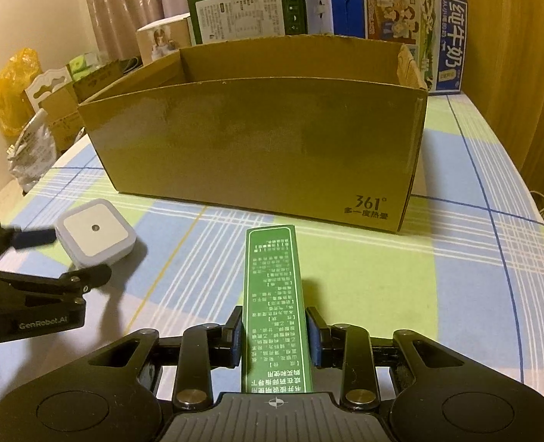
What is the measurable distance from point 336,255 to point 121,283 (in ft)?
0.620

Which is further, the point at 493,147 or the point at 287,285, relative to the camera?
the point at 493,147

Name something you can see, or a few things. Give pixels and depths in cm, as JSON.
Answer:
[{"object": "long green printed carton", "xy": [275, 305], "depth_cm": 11.9}, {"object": "checked-cloth bench", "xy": [468, 286], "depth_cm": 18.8}, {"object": "open brown cardboard box", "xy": [261, 151], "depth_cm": 22.3}]

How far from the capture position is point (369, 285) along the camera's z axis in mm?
203

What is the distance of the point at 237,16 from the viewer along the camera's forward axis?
15.22 inches

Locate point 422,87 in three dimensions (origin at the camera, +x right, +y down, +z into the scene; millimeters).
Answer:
(96, -88, 153)

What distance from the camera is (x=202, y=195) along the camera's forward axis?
0.931ft

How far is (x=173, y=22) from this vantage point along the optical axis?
17.25 inches

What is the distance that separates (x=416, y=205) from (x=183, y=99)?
0.233 meters

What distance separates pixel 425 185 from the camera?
0.282m

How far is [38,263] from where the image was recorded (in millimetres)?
259

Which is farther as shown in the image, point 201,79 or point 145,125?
point 201,79

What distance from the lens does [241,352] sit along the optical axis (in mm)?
103

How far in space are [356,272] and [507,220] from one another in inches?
7.53

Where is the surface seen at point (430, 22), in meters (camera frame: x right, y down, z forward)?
(0.283, -0.369, 0.372)

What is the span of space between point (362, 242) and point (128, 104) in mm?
244

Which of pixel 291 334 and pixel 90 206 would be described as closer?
pixel 291 334

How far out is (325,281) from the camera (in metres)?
0.212
